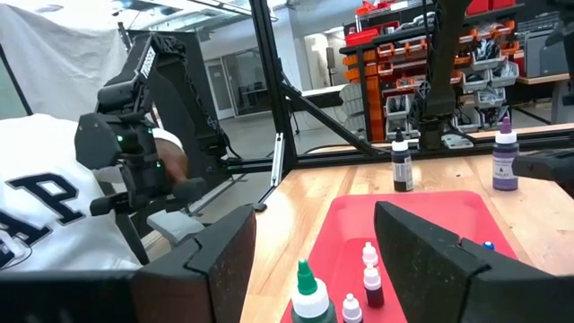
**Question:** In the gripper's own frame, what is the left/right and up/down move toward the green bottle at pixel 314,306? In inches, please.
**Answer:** Shift 0.4 inches right and 5.1 inches down.

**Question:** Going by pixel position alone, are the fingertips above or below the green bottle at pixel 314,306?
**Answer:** In the image, the fingertips are above the green bottle at pixel 314,306.

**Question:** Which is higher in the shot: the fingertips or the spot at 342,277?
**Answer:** In the shot, the fingertips appear higher than the spot at 342,277.

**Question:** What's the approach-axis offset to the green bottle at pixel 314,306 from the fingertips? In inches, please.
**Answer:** About 3.0 inches, forward only.

